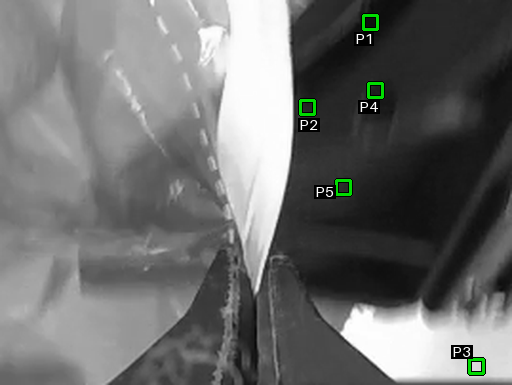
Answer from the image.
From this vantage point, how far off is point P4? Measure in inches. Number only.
5.5
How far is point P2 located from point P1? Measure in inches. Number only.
0.8
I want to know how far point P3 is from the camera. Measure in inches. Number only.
26.9
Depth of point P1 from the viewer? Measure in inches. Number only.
5.7
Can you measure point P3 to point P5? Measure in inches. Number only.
22.9
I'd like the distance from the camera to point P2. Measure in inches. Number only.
5.9
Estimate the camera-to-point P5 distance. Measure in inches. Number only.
6.1
